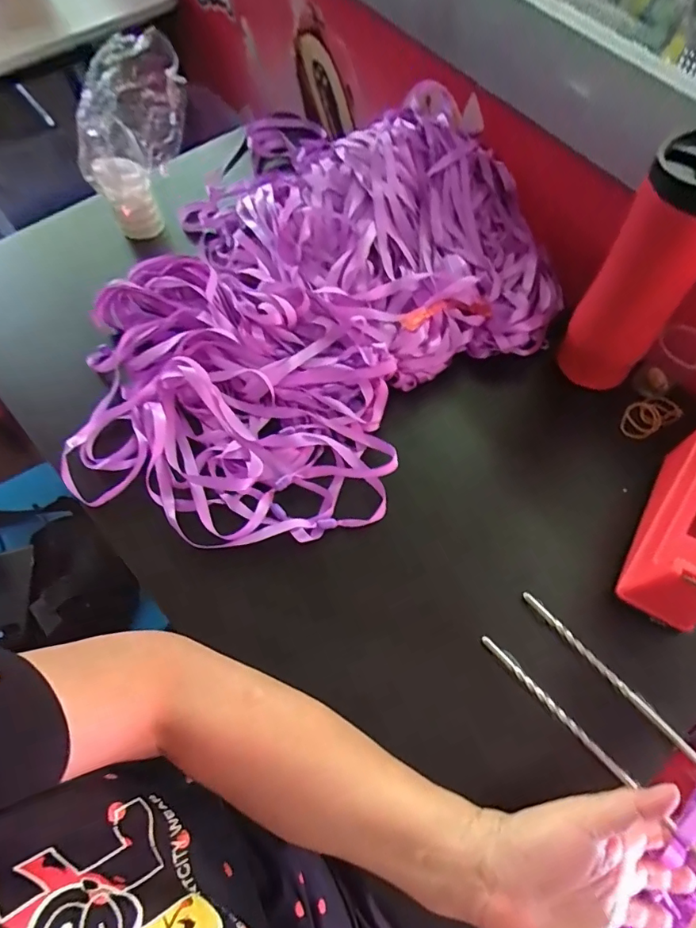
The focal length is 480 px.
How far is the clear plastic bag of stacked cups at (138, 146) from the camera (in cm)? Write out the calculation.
Endpoints: (131, 33), (131, 241)
True span ≈ 20.0 cm
Span in pixels = 241 - 33 = 208 px
Distance from the camera = focal length × true span / span in pixels = 480 × 20.0 / 208 = 46.2 cm
